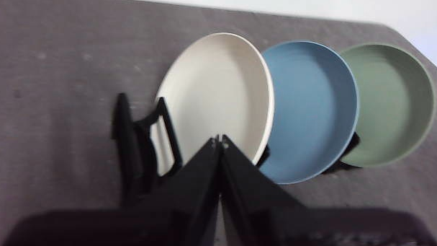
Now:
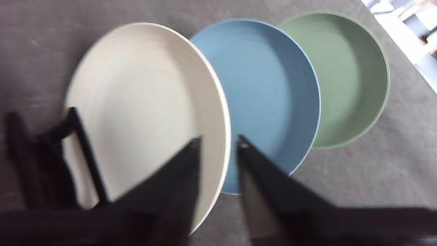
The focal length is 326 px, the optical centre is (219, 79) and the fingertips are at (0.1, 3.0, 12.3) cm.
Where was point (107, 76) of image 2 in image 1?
[187, 80]
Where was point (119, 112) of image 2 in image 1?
[194, 107]
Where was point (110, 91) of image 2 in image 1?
[188, 92]
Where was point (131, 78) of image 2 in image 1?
[204, 80]
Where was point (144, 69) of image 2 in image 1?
[214, 72]
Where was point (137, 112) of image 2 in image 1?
[206, 105]
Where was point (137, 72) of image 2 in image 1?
[209, 75]
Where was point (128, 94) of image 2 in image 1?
[201, 92]
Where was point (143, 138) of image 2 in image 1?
[210, 124]
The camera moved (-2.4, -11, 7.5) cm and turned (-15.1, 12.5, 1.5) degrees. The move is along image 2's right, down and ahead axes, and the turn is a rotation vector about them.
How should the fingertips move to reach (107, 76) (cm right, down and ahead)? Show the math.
In image 1: (187, 80)
Lens distortion: small
With the camera's turn undone = (187, 80) rotated by (15.1, -12.5, -1.5) degrees = (108, -8)
Parallax in y = -8 − 76 = -84 px
Pixels from centre = -8 − 79 = -87 px
Depth = (focal length × move down − pixels from centre × move ahead) ÷ parallax = (326 × (-11) − (-87) × 7.5) ÷ (-84) = (-3586 − (-652.5)) ÷ (-84) = -2933.5 ÷ (-84) = 34.9 cm
Right of the camera = (x − centre x) × depth ÷ focal length = (107 − 219) × 34.9 ÷ 326 = -12.0 cm
Down from the camera = (y − centre y) × depth ÷ focal length = (76 − 79) × 34.9 ÷ 326 = -0.3 cm
Offset = (right, down, depth) − fingertips = (-12.0, -0.3, 34.9) − (0.1, 3.0, 12.3) = (-12.1, -3.3, 22.6) cm
If I closed now, would that point be between the fingertips? no
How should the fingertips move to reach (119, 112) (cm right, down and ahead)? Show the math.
In image 1: (194, 107)
Lens distortion: small
With the camera's turn undone = (194, 107) rotated by (15.1, -12.5, -1.5) degrees = (118, 21)
Parallax in y = 21 − 112 = -91 px
Pixels from centre = 21 − 79 = -58 px
Depth = (focal length × move down − pixels from centre × move ahead) ÷ parallax = (326 × (-11) − (-58) × 7.5) ÷ (-91) = (-3586 − (-435)) ÷ (-91) = -3151 ÷ (-91) = 34.6 cm
Right of the camera ≈ -10.5 cm
Down from the camera ≈ 3.4 cm
Offset = (right, down, depth) − fingertips = (-10.5, 3.4, 34.6) − (0.1, 3.0, 12.3) = (-10.6, 0.4, 22.3) cm
If I closed now, would that point be between the fingertips? no
